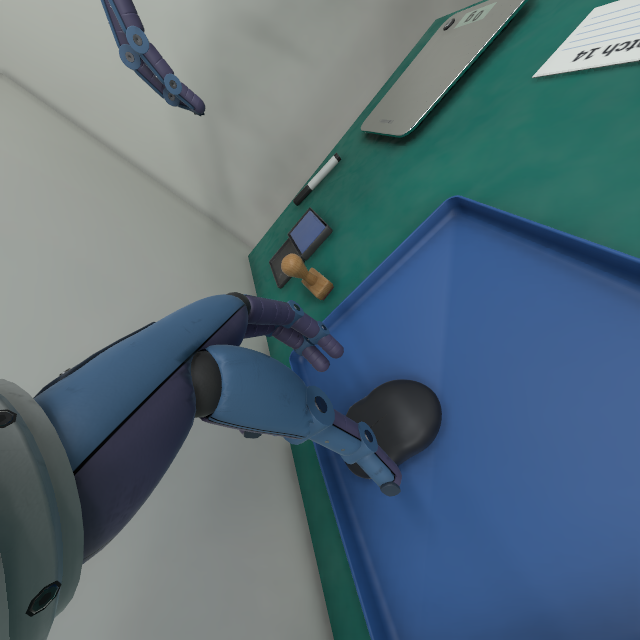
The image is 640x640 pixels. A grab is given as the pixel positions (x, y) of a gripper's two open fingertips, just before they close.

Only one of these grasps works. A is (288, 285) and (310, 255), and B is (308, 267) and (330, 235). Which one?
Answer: A

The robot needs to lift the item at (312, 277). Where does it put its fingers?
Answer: [[289, 285], [311, 256]]

